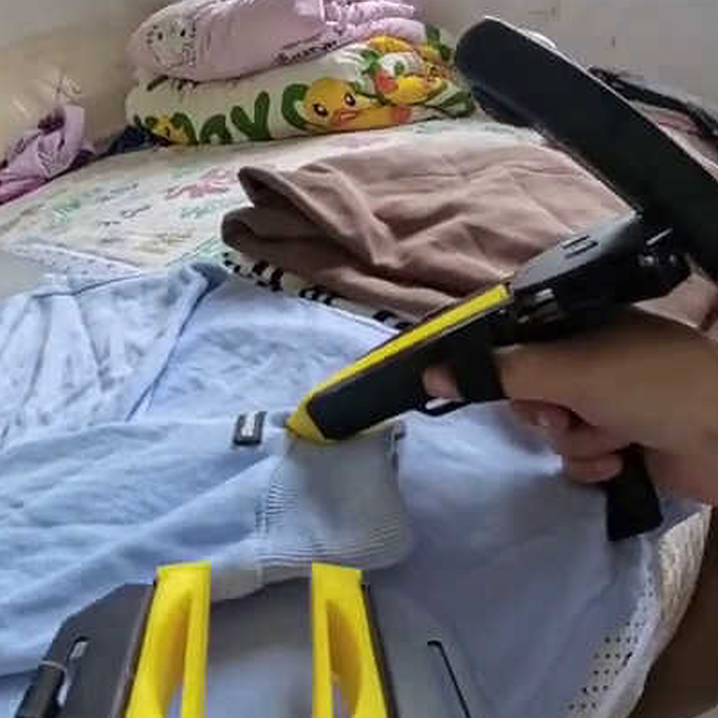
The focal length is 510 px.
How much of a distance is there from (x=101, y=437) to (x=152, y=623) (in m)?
0.210

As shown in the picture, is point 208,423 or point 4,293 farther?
point 4,293

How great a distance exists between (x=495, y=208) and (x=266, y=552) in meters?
0.329

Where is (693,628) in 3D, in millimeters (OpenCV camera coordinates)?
(264, 171, 305)

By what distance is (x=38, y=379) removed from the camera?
1.194ft

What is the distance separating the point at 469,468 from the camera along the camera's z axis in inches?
8.76

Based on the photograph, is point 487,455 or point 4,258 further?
point 4,258

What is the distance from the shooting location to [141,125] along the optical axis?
1.521 metres

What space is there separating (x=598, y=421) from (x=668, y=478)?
4.5cm

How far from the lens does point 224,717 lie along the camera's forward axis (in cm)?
13.5

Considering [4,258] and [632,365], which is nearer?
[632,365]

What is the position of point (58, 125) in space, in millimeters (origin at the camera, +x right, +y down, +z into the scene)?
(-966, -911, 1571)

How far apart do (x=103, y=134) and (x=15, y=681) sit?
6.436ft

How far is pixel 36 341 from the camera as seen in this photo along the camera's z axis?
42.9 cm

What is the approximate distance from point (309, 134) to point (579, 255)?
113.1 cm

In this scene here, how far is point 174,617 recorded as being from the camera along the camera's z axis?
85 millimetres

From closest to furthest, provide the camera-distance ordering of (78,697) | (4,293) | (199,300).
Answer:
(78,697), (199,300), (4,293)

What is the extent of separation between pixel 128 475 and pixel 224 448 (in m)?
0.052

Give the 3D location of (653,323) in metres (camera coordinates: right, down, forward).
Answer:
(0.097, -0.018, 0.161)

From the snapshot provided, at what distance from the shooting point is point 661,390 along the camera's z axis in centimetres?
15.5

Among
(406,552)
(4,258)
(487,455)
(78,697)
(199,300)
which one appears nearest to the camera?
(78,697)

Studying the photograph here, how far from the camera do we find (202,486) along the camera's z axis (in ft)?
0.741

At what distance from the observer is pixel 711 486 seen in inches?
6.42
